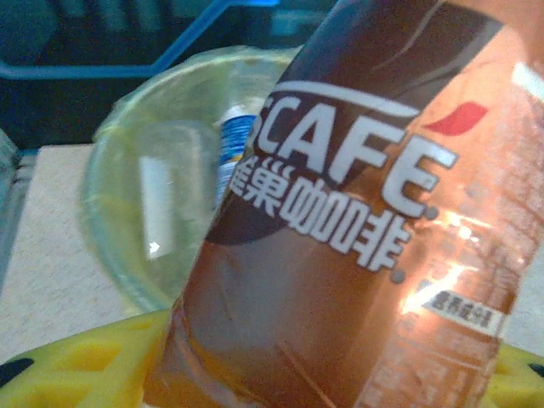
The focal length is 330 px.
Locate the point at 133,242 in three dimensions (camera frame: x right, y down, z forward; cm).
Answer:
(-9.8, 2.8, 23.3)

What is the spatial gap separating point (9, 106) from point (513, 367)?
649 mm

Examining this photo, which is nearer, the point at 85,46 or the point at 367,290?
the point at 367,290

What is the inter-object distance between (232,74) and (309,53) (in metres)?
0.266

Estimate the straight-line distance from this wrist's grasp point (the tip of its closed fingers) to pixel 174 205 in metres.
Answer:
0.204

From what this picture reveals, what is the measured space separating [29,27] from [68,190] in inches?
9.27

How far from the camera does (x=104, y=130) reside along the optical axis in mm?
245

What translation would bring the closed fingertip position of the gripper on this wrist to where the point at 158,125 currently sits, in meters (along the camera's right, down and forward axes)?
(-0.101, -0.103, 0.196)

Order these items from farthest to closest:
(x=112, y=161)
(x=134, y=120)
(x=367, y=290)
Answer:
(x=134, y=120), (x=112, y=161), (x=367, y=290)

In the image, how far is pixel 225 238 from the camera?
0.063 metres

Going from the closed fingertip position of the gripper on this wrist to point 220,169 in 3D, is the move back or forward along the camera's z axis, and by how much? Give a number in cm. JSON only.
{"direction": "forward", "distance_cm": 17.0}

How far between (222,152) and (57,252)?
365mm

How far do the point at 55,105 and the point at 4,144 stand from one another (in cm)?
12.8

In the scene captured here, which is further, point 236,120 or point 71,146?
point 71,146

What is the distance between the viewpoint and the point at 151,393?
0.053 m

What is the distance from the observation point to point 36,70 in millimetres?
456

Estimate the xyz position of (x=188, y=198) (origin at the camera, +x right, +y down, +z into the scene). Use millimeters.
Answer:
(-70, -4, 277)

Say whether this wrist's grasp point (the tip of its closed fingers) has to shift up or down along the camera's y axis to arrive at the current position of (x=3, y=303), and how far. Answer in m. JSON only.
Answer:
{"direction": "down", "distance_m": 0.100}

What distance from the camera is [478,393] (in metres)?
0.053

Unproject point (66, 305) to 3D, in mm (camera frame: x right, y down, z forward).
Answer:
(-278, 138, 443)

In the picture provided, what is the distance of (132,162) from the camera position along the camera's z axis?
0.253 meters

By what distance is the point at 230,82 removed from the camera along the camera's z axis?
31.5cm

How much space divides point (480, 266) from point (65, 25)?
518 millimetres

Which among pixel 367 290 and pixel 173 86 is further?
pixel 173 86

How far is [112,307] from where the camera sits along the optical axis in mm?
448

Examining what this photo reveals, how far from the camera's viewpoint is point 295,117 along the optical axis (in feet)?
0.198

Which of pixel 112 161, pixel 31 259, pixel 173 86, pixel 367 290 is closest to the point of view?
pixel 367 290
